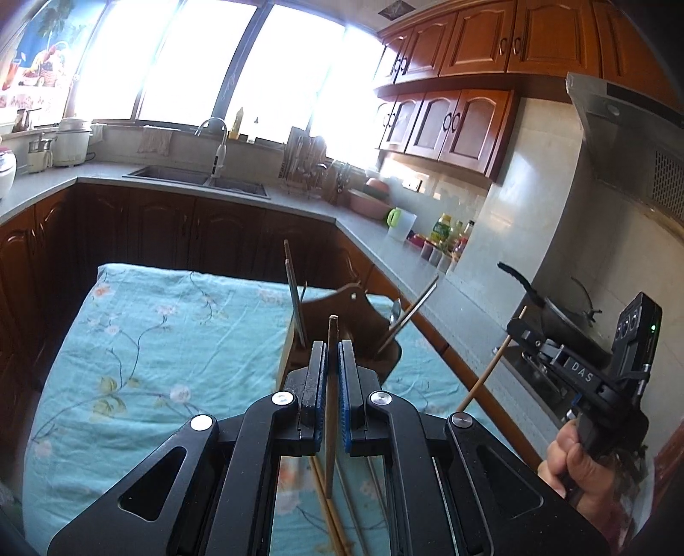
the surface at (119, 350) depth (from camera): 11.9 inches
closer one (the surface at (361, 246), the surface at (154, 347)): The surface at (154, 347)
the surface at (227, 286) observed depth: 22.1 inches
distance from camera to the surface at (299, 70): 57.3 inches
